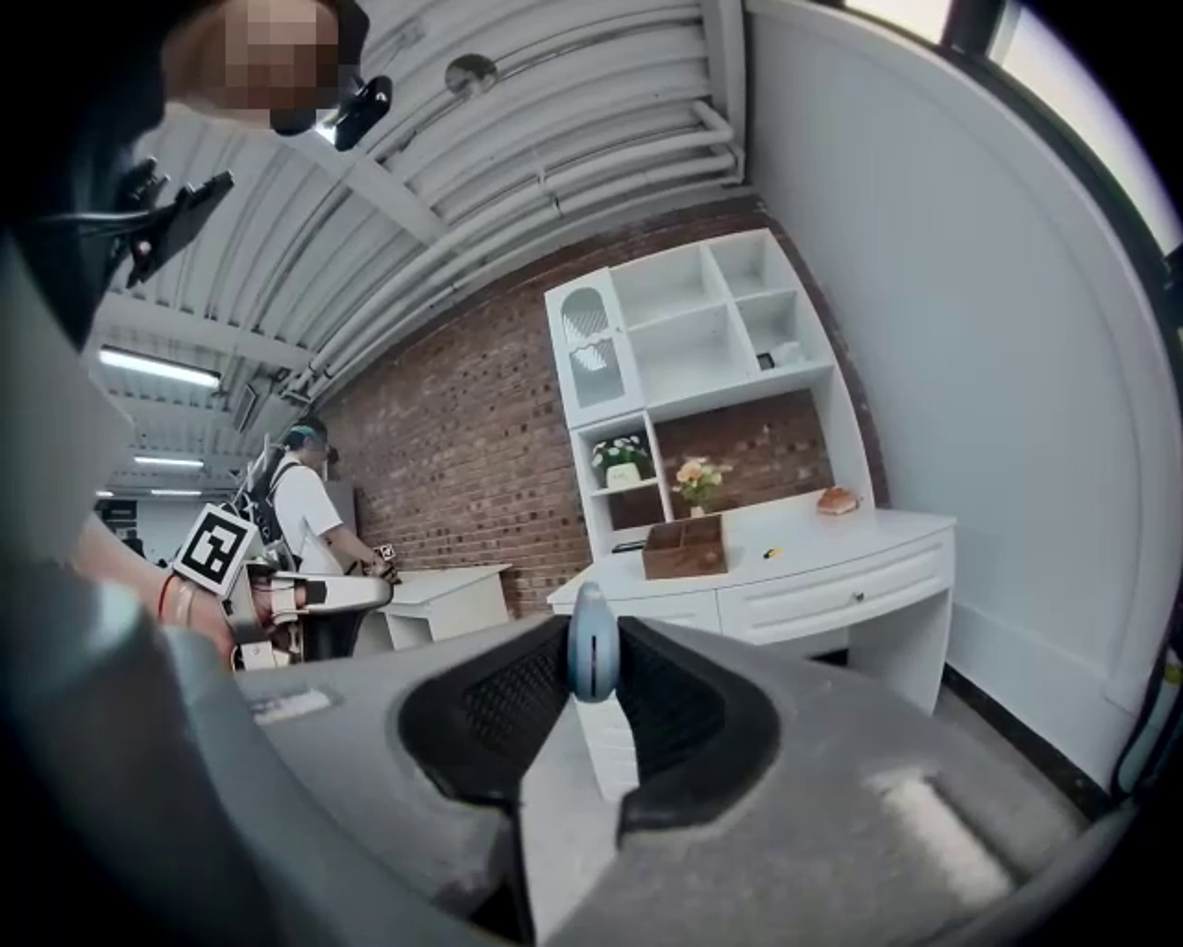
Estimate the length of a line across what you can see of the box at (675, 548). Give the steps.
Real size ~ 18.8 cm
Opposite edges: (642, 553), (723, 543)
Size in pixels = sqrt((723 - 642)**2 + (553 - 543)**2) = 82 px
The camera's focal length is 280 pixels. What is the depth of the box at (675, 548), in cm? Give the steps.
Depth = focal length * real size / size in pixels = 280 * 18.8 / 82 = 64.2 cm
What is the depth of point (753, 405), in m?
1.127
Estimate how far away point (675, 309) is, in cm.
117.2
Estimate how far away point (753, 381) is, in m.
0.854
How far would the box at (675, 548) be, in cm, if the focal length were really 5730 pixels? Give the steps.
Depth = focal length * real size / size in pixels = 5730 * 18.8 / 82 = 1313.7 cm
